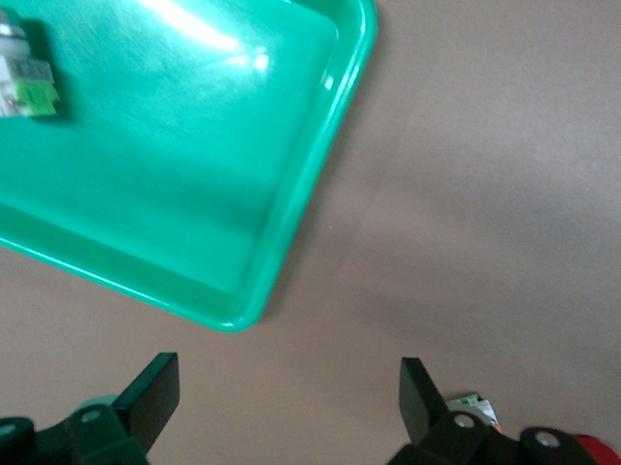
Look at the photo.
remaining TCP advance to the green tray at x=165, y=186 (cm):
12.2
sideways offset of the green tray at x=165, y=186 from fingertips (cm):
left by 10.0
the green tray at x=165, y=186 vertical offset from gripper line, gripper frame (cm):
up by 8.9
